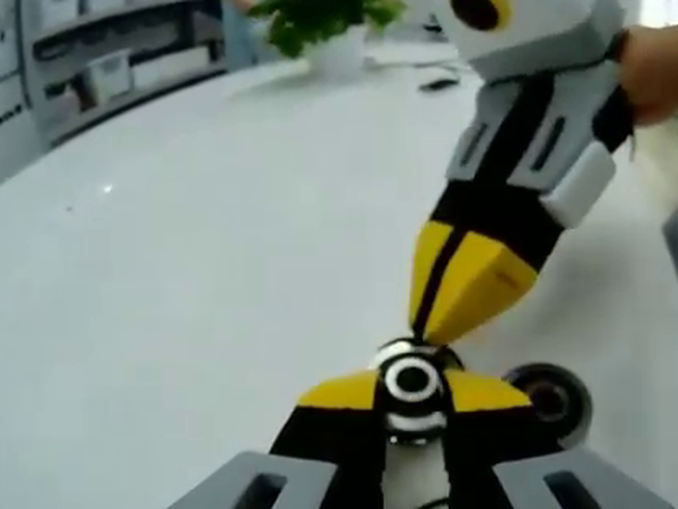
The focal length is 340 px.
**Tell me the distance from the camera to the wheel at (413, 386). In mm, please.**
126 mm

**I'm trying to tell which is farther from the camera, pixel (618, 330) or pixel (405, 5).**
pixel (405, 5)

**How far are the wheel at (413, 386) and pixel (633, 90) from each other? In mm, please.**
165 mm

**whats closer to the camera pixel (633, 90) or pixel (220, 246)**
pixel (633, 90)

